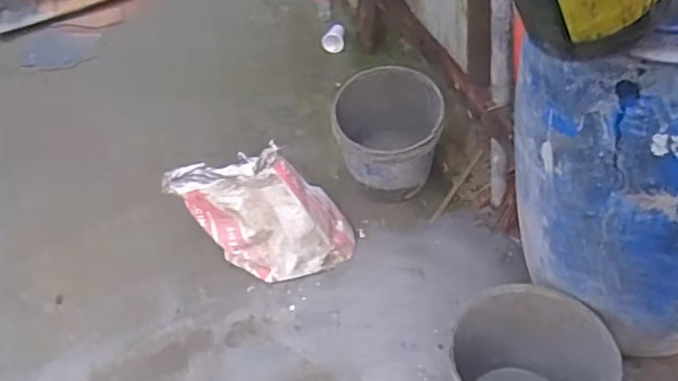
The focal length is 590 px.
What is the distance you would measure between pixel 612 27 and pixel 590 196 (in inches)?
14.52

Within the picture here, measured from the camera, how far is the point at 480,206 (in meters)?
1.732

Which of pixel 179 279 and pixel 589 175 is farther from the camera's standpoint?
pixel 179 279

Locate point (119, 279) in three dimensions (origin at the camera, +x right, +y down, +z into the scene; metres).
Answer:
(-0.656, 0.268, 1.755)

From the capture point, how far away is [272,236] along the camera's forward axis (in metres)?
1.579

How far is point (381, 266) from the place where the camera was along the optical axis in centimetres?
167.1

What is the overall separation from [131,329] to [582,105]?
1.349 m

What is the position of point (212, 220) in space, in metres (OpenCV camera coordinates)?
(-0.346, 0.082, 1.608)

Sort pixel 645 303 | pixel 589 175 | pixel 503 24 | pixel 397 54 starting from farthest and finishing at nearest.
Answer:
pixel 397 54, pixel 503 24, pixel 645 303, pixel 589 175

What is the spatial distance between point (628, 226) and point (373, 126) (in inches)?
35.27

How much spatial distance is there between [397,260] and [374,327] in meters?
0.218

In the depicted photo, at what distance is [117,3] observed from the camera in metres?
2.590

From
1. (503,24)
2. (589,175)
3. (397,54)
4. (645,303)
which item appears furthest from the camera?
(397,54)

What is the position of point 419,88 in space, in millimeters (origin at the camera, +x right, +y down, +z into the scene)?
(217, -277, 1590)

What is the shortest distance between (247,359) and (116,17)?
173.4 centimetres

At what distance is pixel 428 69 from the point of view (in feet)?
5.264

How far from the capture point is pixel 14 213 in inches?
76.25

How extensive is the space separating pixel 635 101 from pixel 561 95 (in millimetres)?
111

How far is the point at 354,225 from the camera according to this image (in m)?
1.732

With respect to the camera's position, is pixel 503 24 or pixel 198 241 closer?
pixel 503 24

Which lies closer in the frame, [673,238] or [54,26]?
[673,238]

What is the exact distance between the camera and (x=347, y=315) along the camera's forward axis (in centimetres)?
158.3

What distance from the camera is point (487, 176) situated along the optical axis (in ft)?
5.764
